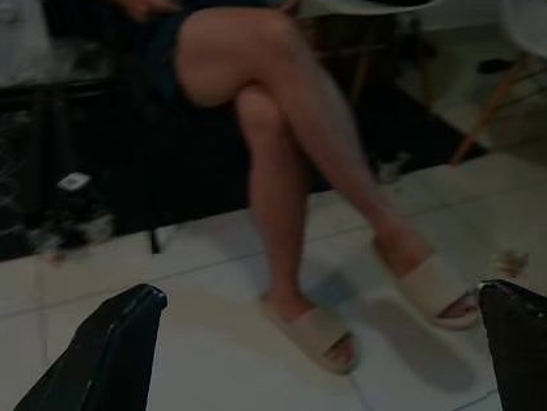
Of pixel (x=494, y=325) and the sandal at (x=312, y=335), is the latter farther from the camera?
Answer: yes
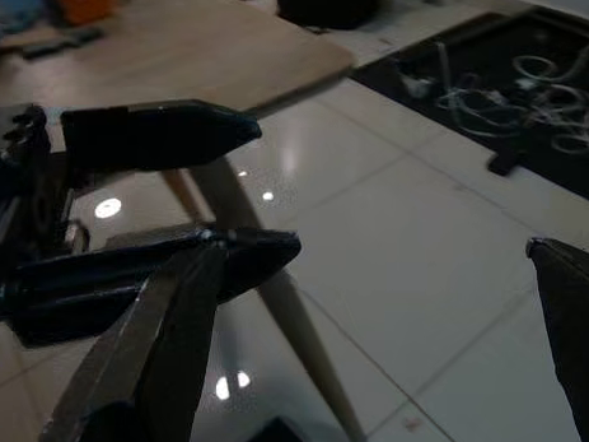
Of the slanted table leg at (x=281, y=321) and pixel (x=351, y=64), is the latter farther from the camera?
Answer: no
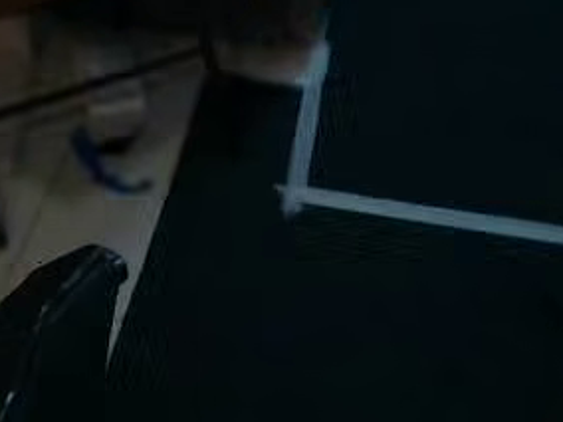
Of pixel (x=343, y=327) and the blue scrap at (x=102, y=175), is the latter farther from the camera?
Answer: yes
